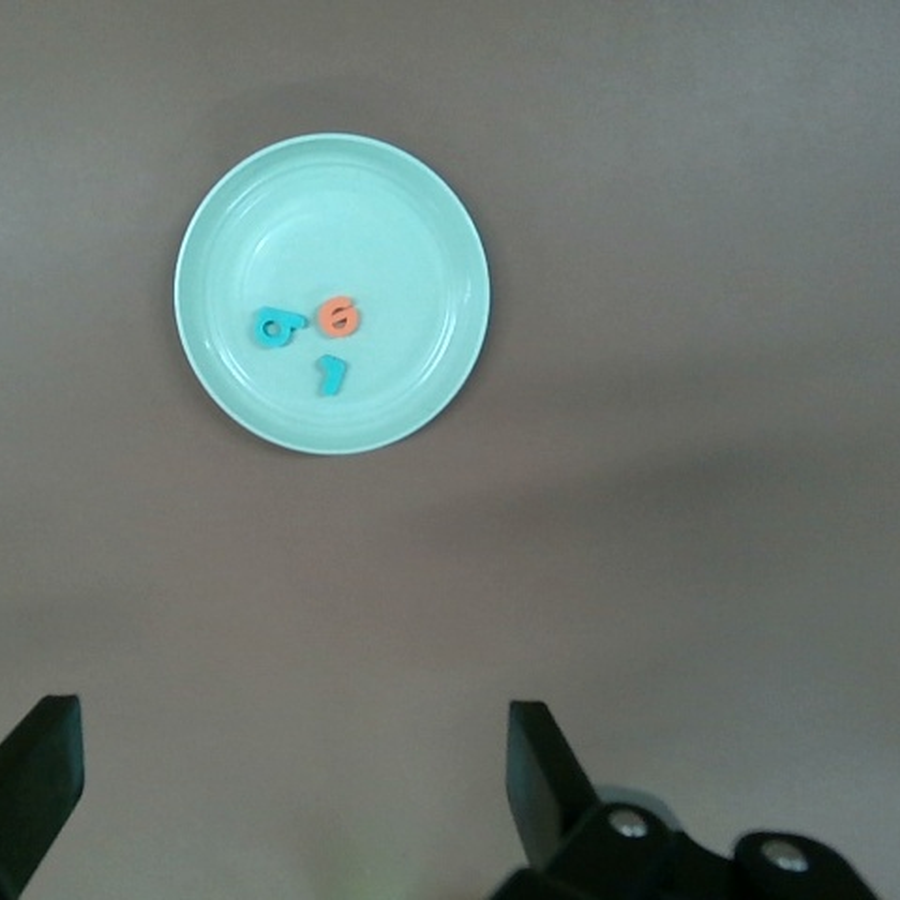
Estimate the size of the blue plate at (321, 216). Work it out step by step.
Physical size: about 19.8 cm
Edges: (331, 134), (331, 452)
Apparent size = 452 - 134 = 318 px
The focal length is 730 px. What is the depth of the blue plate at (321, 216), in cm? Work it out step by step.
Distance = focal length * physical size / apparent size = 730 * 19.8 / 318 = 45.5 cm
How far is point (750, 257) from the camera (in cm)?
48.1
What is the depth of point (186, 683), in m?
0.551
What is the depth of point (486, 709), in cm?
56.2
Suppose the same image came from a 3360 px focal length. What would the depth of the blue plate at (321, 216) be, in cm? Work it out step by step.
Distance = focal length * physical size / apparent size = 3360 * 19.8 / 318 = 209.2 cm
